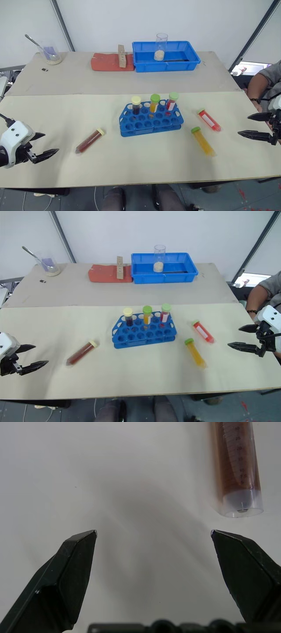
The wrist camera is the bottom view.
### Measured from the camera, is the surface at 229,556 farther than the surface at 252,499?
no

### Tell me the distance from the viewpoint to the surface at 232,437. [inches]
6 inches

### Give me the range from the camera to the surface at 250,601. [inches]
3 inches

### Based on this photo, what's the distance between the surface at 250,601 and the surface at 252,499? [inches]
4 inches

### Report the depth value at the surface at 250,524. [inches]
6 inches

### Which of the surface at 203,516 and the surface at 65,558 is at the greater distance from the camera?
the surface at 203,516

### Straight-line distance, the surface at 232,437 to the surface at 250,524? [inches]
3 inches

